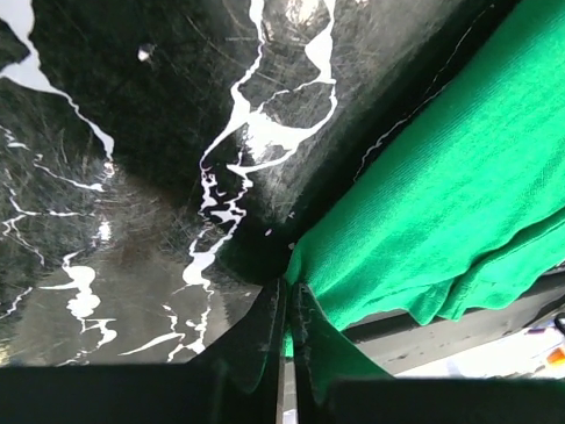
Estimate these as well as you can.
camera range to point (x=270, y=314):
11 cm
camera range to point (x=79, y=170):
9 cm
camera range to point (x=94, y=228):
11 cm
camera range to point (x=436, y=368):
47 cm
camera range to point (x=435, y=366):
46 cm
camera range to point (x=141, y=71):
8 cm
point (x=524, y=102) distance from viewpoint:
11 cm
